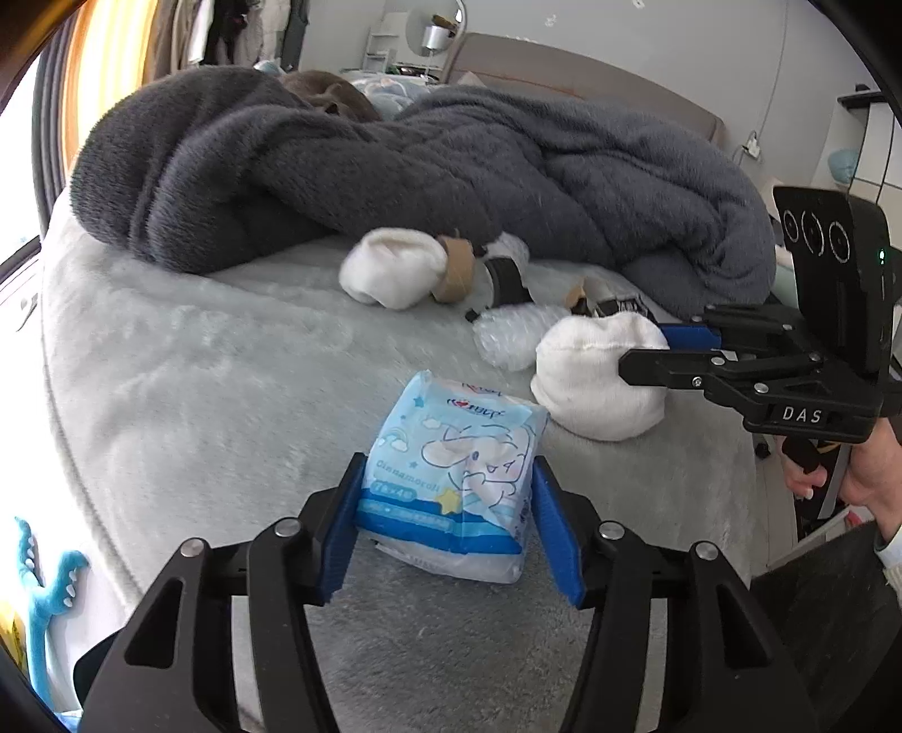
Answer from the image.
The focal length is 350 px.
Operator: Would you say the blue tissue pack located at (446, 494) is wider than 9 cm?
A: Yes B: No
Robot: B: No
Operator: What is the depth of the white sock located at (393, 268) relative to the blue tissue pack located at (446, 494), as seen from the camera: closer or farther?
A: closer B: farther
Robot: B: farther
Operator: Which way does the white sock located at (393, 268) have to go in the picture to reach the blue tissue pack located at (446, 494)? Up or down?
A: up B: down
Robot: B: down
